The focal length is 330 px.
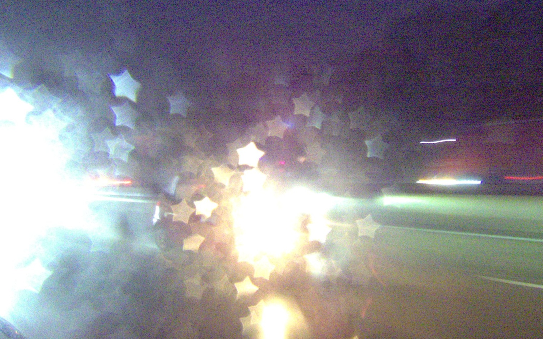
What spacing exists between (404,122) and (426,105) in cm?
827

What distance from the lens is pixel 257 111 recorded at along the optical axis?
2579 inches

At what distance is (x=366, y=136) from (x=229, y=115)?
3094 centimetres

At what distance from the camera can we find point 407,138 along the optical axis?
46628 millimetres

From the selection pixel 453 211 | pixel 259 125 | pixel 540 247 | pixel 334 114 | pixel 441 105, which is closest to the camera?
pixel 540 247

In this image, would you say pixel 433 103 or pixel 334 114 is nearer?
pixel 433 103

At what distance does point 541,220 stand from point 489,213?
1135 millimetres

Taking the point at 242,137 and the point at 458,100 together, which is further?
the point at 242,137

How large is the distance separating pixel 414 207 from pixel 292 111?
54.1 metres

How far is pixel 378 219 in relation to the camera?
435 inches

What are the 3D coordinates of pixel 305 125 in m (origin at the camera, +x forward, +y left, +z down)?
(68.03, -7.13, -8.87)

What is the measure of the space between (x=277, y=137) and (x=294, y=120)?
29.3 ft

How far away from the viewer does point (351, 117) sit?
60.5 metres

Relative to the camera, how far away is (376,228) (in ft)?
30.7

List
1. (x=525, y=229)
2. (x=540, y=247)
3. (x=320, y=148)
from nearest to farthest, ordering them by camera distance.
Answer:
(x=540, y=247)
(x=525, y=229)
(x=320, y=148)

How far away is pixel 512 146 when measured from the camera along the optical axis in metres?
18.6

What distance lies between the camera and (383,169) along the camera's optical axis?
4032 cm

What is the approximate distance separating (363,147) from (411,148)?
5.94 metres

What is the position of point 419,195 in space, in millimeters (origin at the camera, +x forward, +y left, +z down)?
(10454, -4738, 800)

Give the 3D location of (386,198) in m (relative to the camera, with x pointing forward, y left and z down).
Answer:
(11.17, -3.93, 0.97)

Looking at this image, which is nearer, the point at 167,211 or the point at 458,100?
the point at 167,211

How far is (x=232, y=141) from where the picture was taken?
2784 inches

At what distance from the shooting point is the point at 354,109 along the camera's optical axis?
188ft
